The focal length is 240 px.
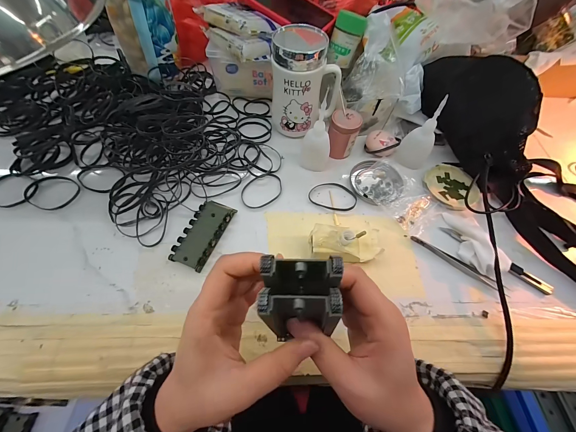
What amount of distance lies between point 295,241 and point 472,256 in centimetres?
22.7

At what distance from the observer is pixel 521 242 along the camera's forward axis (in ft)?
1.12

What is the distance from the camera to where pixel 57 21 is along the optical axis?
0.804 ft

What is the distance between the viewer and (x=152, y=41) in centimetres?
39.6

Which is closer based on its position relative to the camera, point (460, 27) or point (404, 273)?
point (404, 273)

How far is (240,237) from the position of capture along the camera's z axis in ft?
1.07

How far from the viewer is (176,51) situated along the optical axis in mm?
432

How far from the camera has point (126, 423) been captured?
15.9cm

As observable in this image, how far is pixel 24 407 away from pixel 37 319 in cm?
30.5

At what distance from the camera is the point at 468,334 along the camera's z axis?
274 mm

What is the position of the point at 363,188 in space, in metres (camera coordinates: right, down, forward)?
(0.115, -0.042, 0.367)

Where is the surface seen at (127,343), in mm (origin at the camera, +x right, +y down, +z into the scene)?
(-171, 136, 259)

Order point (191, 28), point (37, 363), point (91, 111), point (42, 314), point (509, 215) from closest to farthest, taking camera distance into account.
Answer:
point (37, 363)
point (42, 314)
point (509, 215)
point (91, 111)
point (191, 28)

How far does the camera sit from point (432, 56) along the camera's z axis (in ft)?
1.40

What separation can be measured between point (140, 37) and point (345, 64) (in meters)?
0.34

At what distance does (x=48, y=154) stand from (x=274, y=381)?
1.482 feet

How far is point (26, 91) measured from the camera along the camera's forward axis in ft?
1.42

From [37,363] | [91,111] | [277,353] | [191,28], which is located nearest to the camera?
[277,353]

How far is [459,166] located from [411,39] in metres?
0.23

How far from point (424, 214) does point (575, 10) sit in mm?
471

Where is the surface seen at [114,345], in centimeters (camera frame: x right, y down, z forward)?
(-18.3, 13.6, 25.7)

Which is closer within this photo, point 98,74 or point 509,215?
point 509,215

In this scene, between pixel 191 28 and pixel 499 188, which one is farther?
pixel 191 28
